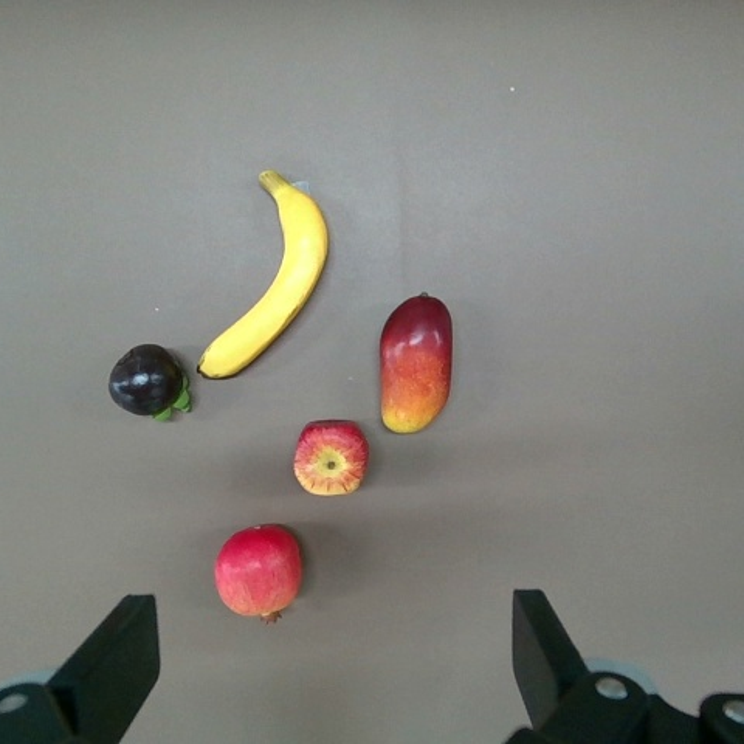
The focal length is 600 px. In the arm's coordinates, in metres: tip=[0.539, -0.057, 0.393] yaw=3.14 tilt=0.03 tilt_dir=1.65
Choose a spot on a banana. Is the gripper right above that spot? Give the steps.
Banana: at (259, 326)
Spot straight below the gripper: (365, 394)
Gap right in the image ≈ -0.090 m
Gap up in the image ≈ 0.066 m
Image right, in the arm's axes = (cos(yaw), sin(yaw)) = (cos(3.14), sin(3.14)) = (-1.000, 0.002)
Image up, in the arm's axes = (-sin(yaw), cos(yaw)) = (-0.002, -1.000)
Move = gap right × image right + gap up × image up = -0.090 × (-1.000, 0.002) + 0.066 × (-0.002, -1.000) = (0.090, -0.066) m
Target = tip + move = (0.539, -0.057) + (0.090, -0.066) = (0.629, -0.123) m
Distance to move = √(0.090² + (-0.066)²) = 0.112 m
Lined up (within 0.02 m)? 0.112 ≥ 0.02, so no
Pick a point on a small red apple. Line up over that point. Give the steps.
Small red apple: at (332, 448)
Spot straight below the gripper: (365, 394)
Gap right in the image ≈ -0.027 m
Gap up in the image ≈ -0.037 m
Image right, in the arm's axes = (cos(yaw), sin(yaw)) = (cos(3.14), sin(3.14)) = (-1.000, 0.002)
Image up, in the arm's axes = (-sin(yaw), cos(yaw)) = (-0.002, -1.000)
Move = gap right × image right + gap up × image up = -0.027 × (-1.000, 0.002) + (-0.037) × (-0.002, -1.000) = (0.027, 0.037) m
Target = tip + move = (0.539, -0.057) + (0.027, 0.037) = (0.566, -0.020) m
Distance to move = √(0.027² + 0.037²) = 0.046 m
Lined up to begin with (within 0.02 m)? 0.046 ≥ 0.02, so no
